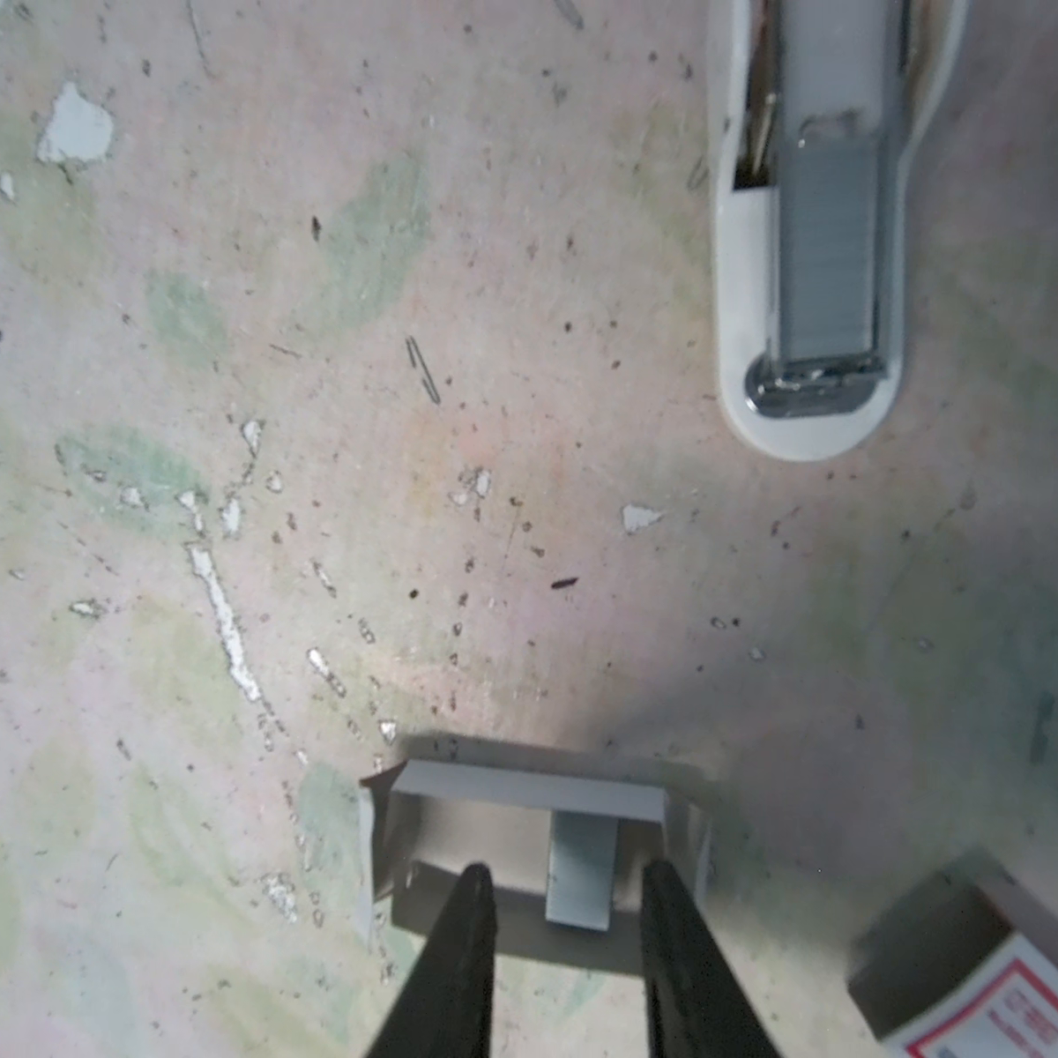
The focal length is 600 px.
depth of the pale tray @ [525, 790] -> The pale tray @ [525, 790] is at a depth of 11.4cm.
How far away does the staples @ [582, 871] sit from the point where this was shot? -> The staples @ [582, 871] appears at a camera distance of 11.1cm.
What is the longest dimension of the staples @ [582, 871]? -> The longest visible dimension of the staples @ [582, 871] is 2.1cm.
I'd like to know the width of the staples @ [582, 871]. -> The estimated width of the staples @ [582, 871] is 1.2cm.
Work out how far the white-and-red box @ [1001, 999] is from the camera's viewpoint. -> Measured from the camera, the white-and-red box @ [1001, 999] is 9.6cm away.
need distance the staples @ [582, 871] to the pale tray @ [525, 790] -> The distance separating the staples @ [582, 871] and the pale tray @ [525, 790] is roughly 1.7cm.
